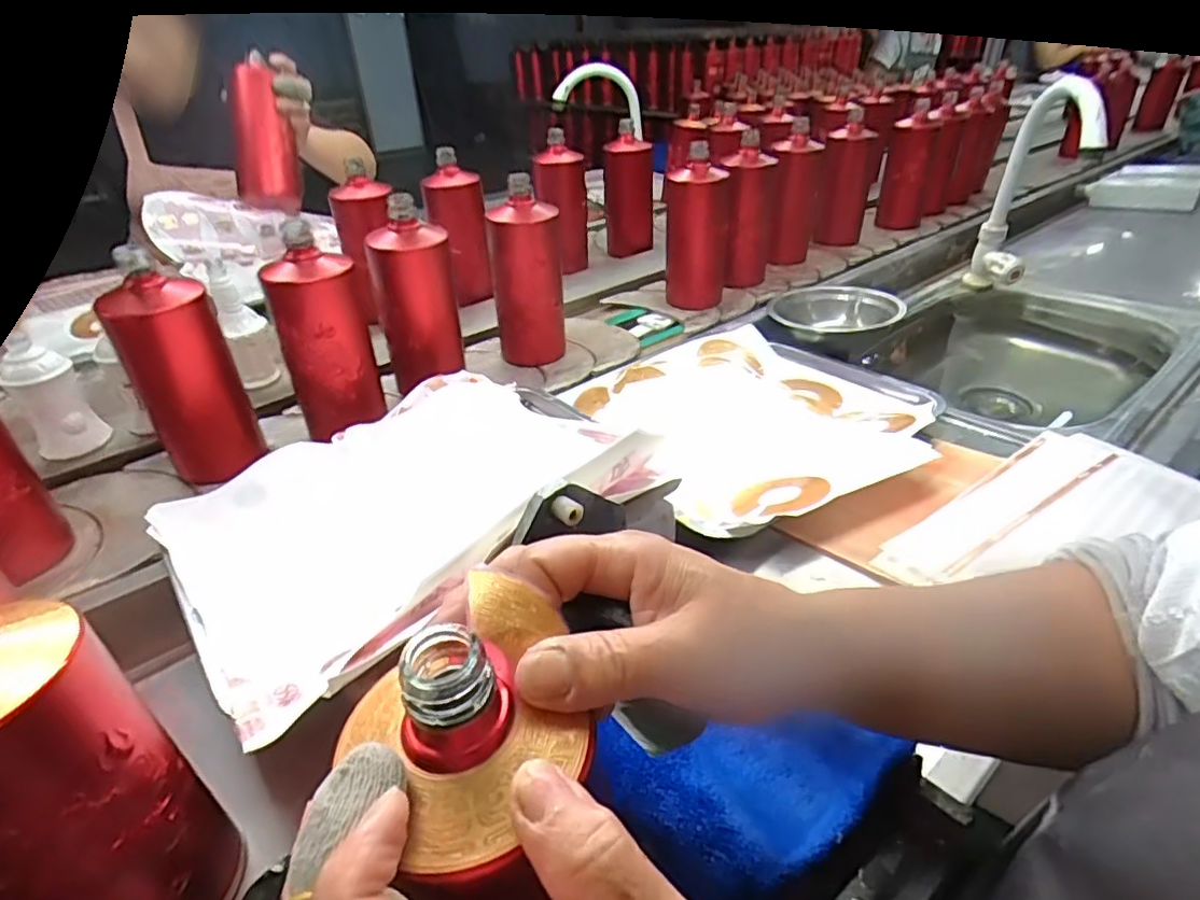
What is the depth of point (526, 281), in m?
0.726
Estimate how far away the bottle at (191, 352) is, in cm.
57.5
